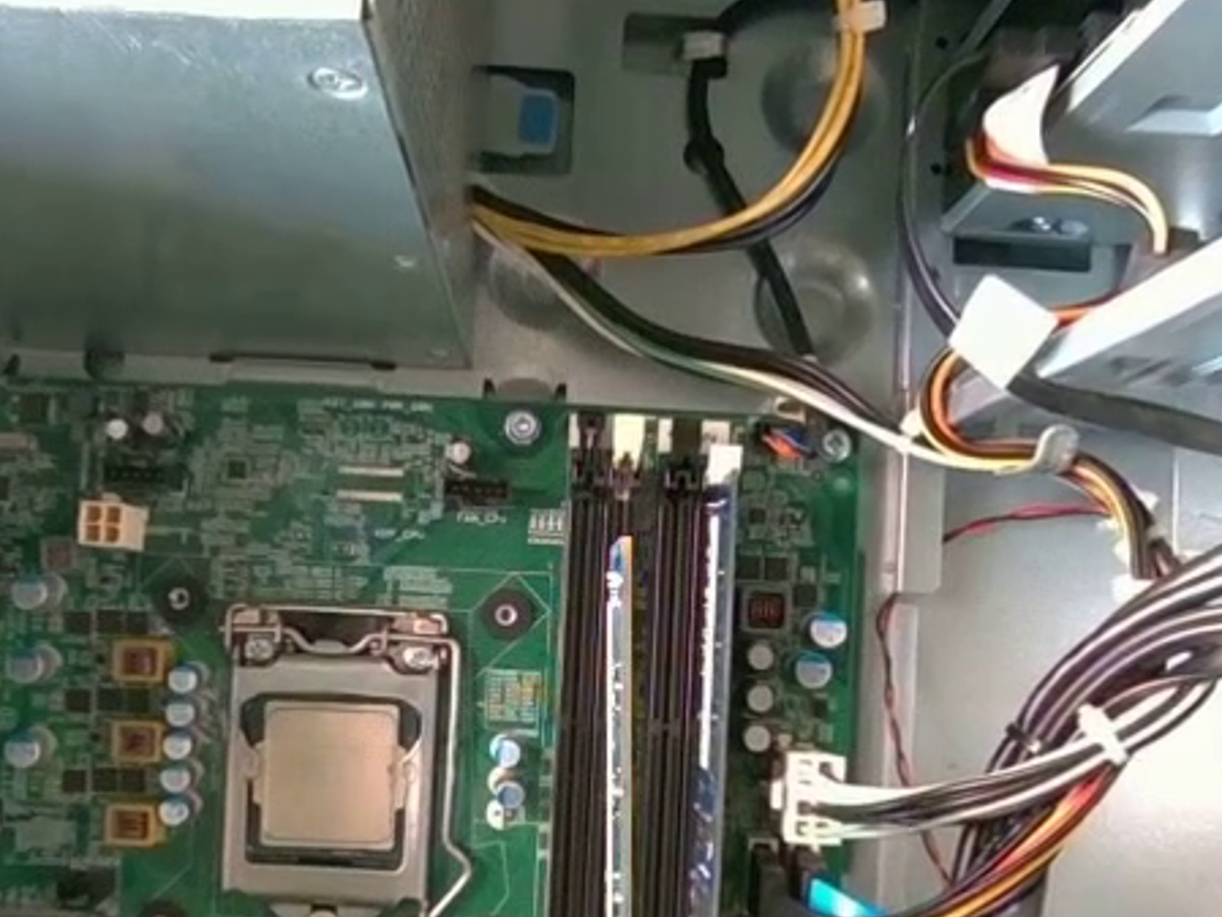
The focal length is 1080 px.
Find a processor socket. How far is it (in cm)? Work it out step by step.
Position in the image: (347, 695)
Opposite edges: (230, 763), (453, 771)
Size in the image = sqrt((453 - 230)^2 + (771 - 763)^2) = 223 px
Real size ≈ 5.0 cm
Depth = focal length * real size / size in the image = 1080 * 5.0 / 223 = 24.2 cm
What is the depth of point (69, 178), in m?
0.15
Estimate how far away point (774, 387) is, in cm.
24.6
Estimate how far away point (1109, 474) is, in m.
0.22
